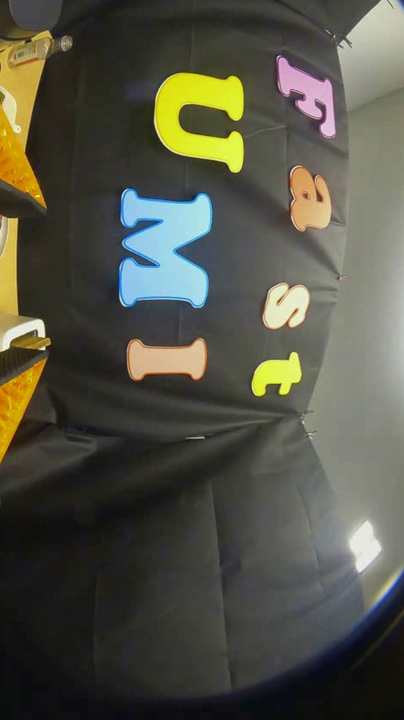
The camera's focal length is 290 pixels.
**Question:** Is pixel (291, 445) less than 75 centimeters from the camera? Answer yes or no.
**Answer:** no

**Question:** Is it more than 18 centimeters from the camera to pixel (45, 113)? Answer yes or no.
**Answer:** yes

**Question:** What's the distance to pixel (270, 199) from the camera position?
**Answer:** 78.7 centimeters from the camera.

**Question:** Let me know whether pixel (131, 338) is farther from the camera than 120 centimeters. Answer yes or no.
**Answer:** no

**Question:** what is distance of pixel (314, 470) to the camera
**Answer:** It's roughly 120.1 centimeters from the lens.

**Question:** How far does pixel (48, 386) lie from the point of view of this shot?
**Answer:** Estimated at 87.5 centimeters.

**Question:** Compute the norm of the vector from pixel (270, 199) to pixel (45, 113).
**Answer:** Estimated: 88.2 centimeters.

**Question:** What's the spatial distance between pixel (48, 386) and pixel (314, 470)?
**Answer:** About 137.2 centimeters.

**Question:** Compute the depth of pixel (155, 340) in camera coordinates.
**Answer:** Depth: 90.9 centimeters.

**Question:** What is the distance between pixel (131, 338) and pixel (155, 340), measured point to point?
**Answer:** approx 8.8 centimeters

